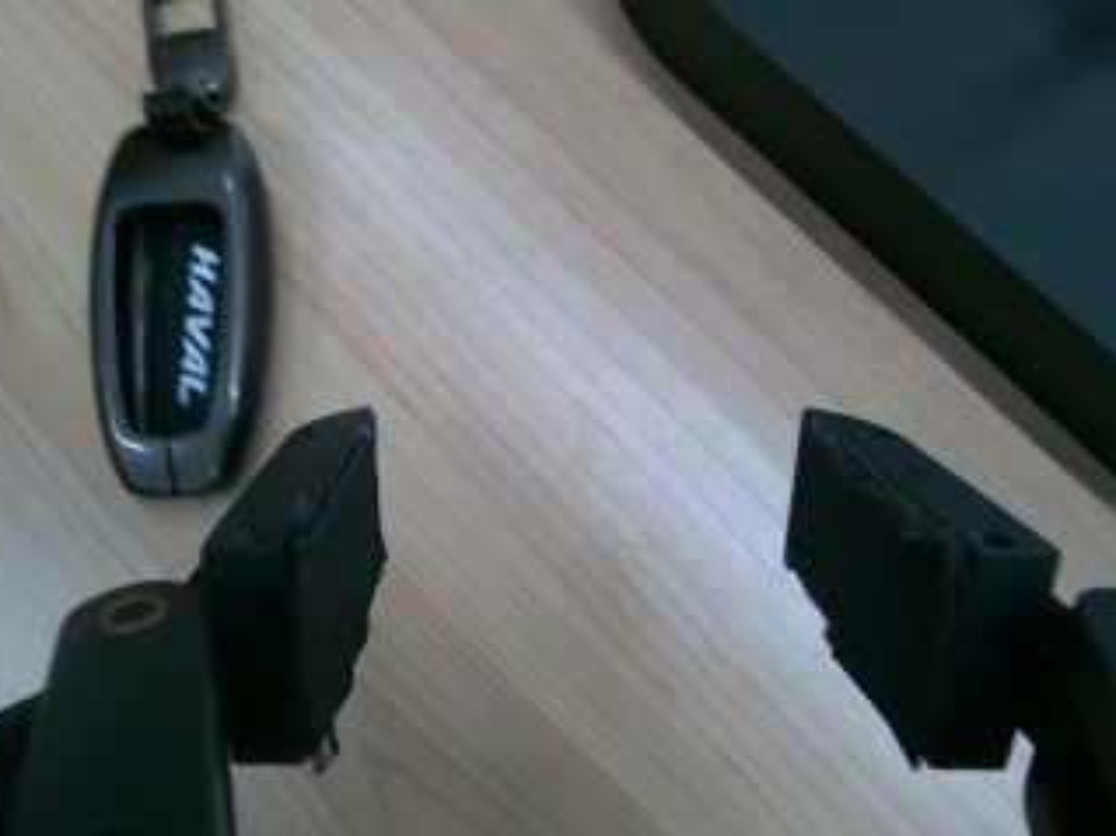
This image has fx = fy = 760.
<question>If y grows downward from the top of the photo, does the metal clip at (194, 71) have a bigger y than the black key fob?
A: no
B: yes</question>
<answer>A</answer>
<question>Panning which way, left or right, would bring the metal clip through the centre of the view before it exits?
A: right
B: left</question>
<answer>B</answer>
